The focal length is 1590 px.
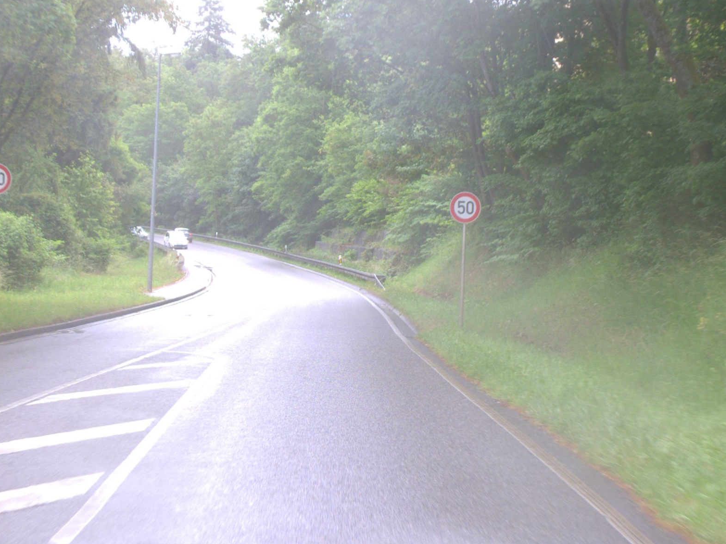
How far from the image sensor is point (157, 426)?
44.6ft

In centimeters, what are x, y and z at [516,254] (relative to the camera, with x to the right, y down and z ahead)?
(516, -59, 5335)

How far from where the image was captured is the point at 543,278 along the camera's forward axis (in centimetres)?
4633

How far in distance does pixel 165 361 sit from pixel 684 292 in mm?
10445

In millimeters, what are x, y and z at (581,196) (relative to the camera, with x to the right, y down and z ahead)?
(6107, -2094, 44454)

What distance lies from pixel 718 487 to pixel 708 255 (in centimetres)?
2121

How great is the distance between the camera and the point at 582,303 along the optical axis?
36.2 metres

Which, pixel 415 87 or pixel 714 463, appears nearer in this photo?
pixel 714 463

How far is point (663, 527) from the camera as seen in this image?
8980 mm

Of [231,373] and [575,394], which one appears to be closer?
[575,394]

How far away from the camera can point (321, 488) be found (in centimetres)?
1020

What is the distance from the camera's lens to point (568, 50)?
51.8 metres

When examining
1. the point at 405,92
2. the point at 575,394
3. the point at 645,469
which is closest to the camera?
the point at 645,469

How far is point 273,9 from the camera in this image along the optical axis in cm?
5456

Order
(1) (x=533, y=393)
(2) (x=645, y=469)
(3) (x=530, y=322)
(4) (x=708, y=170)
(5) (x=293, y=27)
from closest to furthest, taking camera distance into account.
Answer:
1. (2) (x=645, y=469)
2. (1) (x=533, y=393)
3. (4) (x=708, y=170)
4. (3) (x=530, y=322)
5. (5) (x=293, y=27)

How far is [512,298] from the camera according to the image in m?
46.5

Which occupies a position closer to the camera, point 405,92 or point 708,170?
point 708,170

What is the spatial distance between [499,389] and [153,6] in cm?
2095

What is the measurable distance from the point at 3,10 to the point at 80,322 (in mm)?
6578

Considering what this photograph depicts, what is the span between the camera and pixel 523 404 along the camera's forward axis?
16.2m

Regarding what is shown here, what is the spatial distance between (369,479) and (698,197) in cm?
2107

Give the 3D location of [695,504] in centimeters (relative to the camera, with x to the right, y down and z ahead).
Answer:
(194, 135, 932)

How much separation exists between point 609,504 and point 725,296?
48.4 ft
